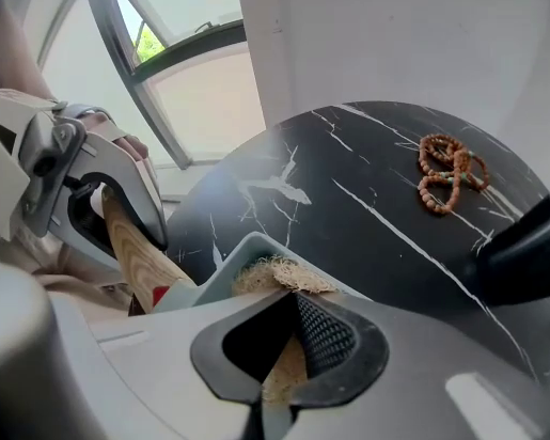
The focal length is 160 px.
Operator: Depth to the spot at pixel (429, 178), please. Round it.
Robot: Approx. 13 centimetres
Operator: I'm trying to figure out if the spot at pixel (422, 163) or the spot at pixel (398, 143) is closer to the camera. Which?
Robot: The spot at pixel (422, 163)
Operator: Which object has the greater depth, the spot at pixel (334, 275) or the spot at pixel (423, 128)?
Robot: The spot at pixel (423, 128)
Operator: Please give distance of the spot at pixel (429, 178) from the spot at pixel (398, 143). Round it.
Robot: Approx. 8 centimetres
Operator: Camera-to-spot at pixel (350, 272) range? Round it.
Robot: Approx. 12 centimetres
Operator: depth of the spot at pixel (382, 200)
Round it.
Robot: Approx. 14 centimetres
